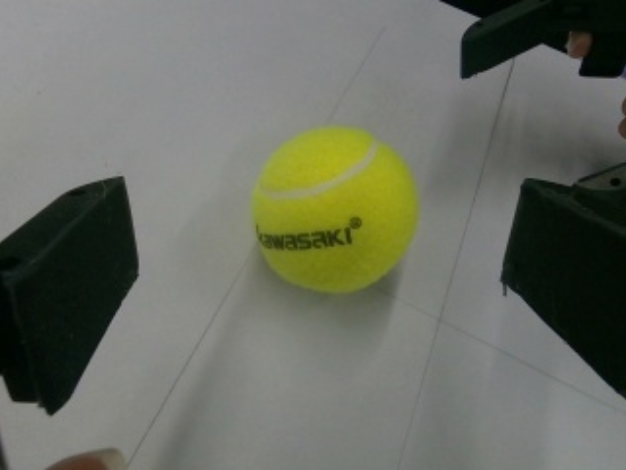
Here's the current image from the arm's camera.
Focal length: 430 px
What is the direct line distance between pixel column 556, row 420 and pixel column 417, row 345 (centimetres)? 6.8
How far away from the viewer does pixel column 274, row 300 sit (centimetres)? 18.8
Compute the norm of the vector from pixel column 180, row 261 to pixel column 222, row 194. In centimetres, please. 4.1
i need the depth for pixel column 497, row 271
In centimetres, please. 22.4
